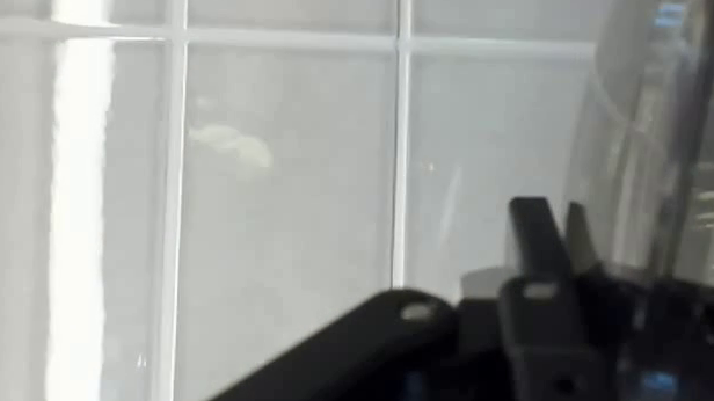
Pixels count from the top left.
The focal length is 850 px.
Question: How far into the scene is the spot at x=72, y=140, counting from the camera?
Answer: 38.4 cm

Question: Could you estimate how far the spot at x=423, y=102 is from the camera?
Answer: 38.9 cm

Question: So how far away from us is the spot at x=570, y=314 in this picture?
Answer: 11.9 cm

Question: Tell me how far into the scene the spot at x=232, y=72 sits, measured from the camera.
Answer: 38.6 cm

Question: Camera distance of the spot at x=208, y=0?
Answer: 38.6 cm

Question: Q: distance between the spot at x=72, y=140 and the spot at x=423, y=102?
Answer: 15.8 cm

